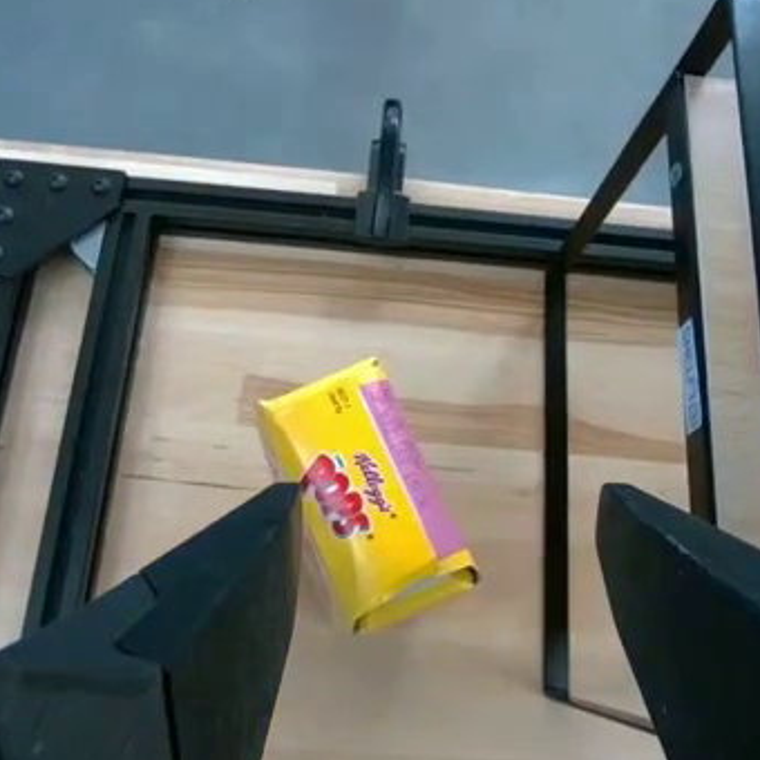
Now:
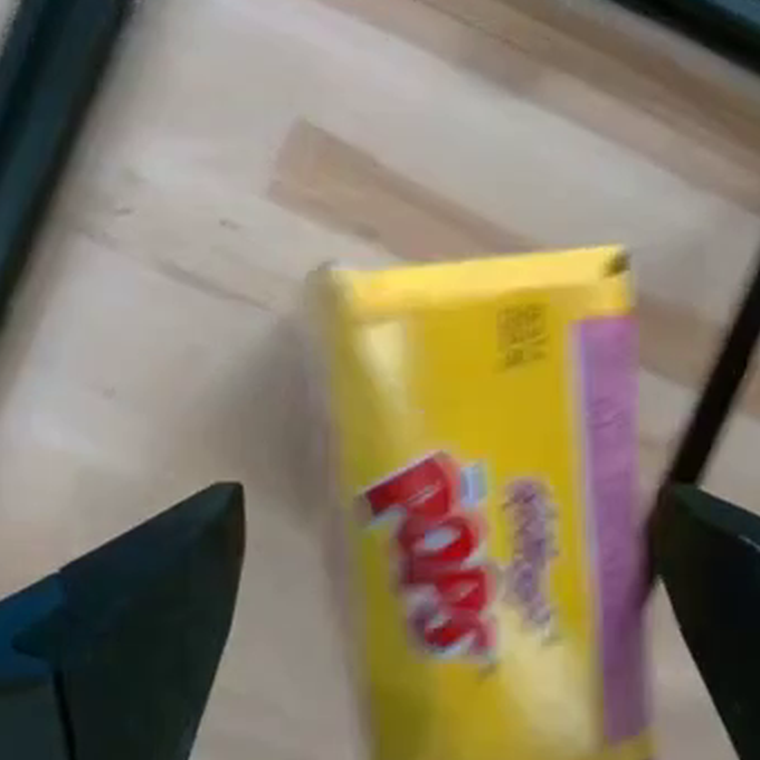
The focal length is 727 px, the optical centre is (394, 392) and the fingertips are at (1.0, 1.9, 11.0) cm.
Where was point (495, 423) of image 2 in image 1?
[339, 436]
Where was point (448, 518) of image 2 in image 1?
[334, 480]
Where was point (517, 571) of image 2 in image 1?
[368, 490]
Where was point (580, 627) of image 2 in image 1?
[405, 508]
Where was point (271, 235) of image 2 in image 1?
[246, 445]
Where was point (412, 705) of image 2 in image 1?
[349, 568]
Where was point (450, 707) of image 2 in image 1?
[361, 562]
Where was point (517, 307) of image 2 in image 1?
[334, 389]
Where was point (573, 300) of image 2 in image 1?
[356, 380]
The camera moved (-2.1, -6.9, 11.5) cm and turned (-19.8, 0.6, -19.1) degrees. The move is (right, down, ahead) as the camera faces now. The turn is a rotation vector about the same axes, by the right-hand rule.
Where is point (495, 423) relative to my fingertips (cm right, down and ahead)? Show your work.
In image 1: (339, 436)
Lens distortion: small
Corrected for the turn = (339, 436) rotated by (19.8, -0.6, 19.1) degrees = (360, 160)
Parallax in y = 160 - 423 = -263 px
Pixels from centre = 160 - 392 = -232 px
Depth = (focal length * move down - pixels from centre * move ahead) / parallax = (727 * (-6.9) - (-232) * 11.5) / (-263) = (-5016.3 - (-2668)) / (-263) = -2348.3 / (-263) = 8.9 cm
Right of the camera = (x - centre x) * depth / focal length = (495 - 394) * 8.9 / 727 = 1.2 cm
Down from the camera = (y - centre y) * depth / focal length = (423 - 392) * 8.9 / 727 = 0.4 cm
From the fingertips = (right, down, depth) - fingertips = (1.2, 0.4, 8.9) - (1.0, 1.9, 11.0) = (0.2, -1.5, -2.1) cm
Would the fingertips close on that exact spot? no
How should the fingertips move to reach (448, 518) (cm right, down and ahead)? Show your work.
In image 1: (334, 480)
Lens distortion: small
Corrected for the turn = (334, 480) rotated by (19.8, -0.6, 19.1) degrees = (341, 203)
Parallax in y = 203 - 518 = -315 px
Pixels from centre = 203 - 392 = -189 px
Depth = (focal length * move down - pixels from centre * move ahead) / parallax = (727 * (-6.9) - (-189) * 11.5) / (-315) = (-5016.3 - (-2173.5)) / (-315) = -2842.8 / (-315) = 9.0 cm
Right of the camera = (x - centre x) * depth / focal length = (448 - 394) * 9.0 / 727 = 0.7 cm
Down from the camera = (y - centre y) * depth / focal length = (518 - 392) * 9.0 / 727 = 1.6 cm
From the fingertips = (right, down, depth) - fingertips = (0.7, 1.6, 9.0) - (1.0, 1.9, 11.0) = (-0.3, -0.3, -2.0) cm
Would the fingertips close on that exact spot? yes
